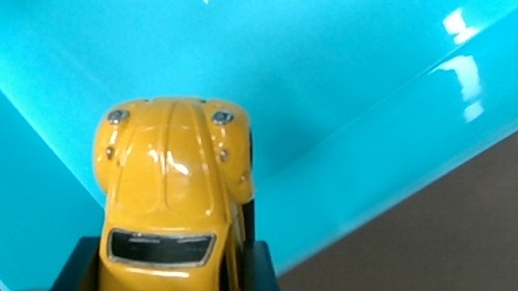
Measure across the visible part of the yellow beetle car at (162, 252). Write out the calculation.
True size ≈ 3.9 cm
Edge pixels: (100, 252), (240, 252)
Apparent size = 240 − 100 = 140 px
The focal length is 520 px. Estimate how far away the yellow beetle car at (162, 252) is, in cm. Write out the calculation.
Depth = focal length × true size / apparent size = 520 × 3.9 / 140 = 14.5 cm
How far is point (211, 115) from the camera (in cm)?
15.6
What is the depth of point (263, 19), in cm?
30.9
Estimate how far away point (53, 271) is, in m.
0.296
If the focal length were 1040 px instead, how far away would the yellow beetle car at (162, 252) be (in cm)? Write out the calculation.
Depth = focal length × true size / apparent size = 1040 × 3.9 / 140 = 29.0 cm
